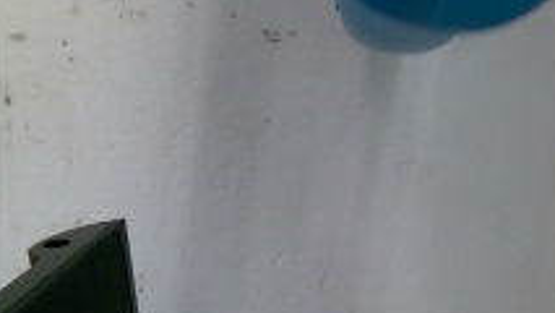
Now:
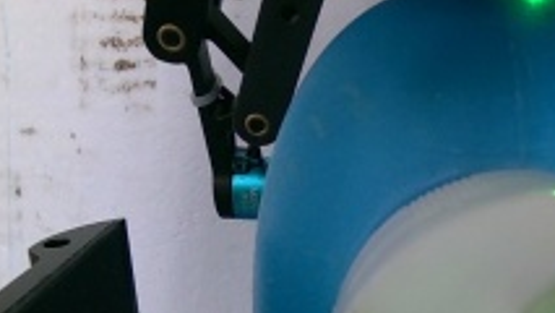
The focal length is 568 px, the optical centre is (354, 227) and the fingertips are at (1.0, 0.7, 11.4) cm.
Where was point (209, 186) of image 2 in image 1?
[205, 98]
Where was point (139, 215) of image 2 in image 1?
[131, 127]
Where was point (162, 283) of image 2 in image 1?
[154, 198]
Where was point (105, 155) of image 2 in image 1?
[98, 63]
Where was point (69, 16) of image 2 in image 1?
out of view
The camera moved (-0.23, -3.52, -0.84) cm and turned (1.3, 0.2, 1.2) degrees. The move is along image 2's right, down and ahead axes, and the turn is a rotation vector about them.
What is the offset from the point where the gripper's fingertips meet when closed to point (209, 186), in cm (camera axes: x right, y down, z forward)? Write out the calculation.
Same point in image 1: (205, 98)
Lens distortion: small
With the camera's turn undone = (205, 98) rotated by (-1.3, -0.2, -1.2) degrees = (201, 115)
Disparity in y = 115 - 186 = -71 px
Pixels from centre = 115 - 227 = -112 px
Depth = (focal length * move down - pixels from centre * move ahead) / disparity = (568 * (-3.52) - (-112) * (-0.84)) / (-71) = (-1999.36 - 94.08) / (-71) = -2093.44 / (-71) = 29.5 cm
Right of the camera = (x - centre x) * depth / focal length = (209 - 354) * 29.5 / 568 = -7.5 cm
Down from the camera = (y - centre y) * depth / focal length = (186 - 227) * 29.5 / 568 = -2.1 cm
Offset = (right, down, depth) - fingertips = (-7.5, -2.1, 29.5) - (1.0, 0.7, 11.4) = (-8.5, -2.8, 18.1) cm
Between the fingers? no
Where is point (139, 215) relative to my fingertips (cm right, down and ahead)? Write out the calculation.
Same point in image 1: (131, 127)
Lens distortion: small
With the camera's turn undone = (131, 127) rotated by (-1.3, -0.2, -1.2) degrees = (128, 145)
Disparity in y = 145 - 215 = -70 px
Pixels from centre = 145 - 227 = -82 px
Depth = (focal length * move down - pixels from centre * move ahead) / disparity = (568 * (-3.52) - (-82) * (-0.84)) / (-70) = (-1999.36 - 68.88) / (-70) = -2068.24 / (-70) = 29.5 cm
Right of the camera = (x - centre x) * depth / focal length = (139 - 354) * 29.5 / 568 = -11.2 cm
Down from the camera = (y - centre y) * depth / focal length = (215 - 227) * 29.5 / 568 = -0.6 cm
Offset = (right, down, depth) - fingertips = (-11.2, -0.6, 29.5) - (1.0, 0.7, 11.4) = (-12.2, -1.3, 18.1) cm
Between the fingers? no
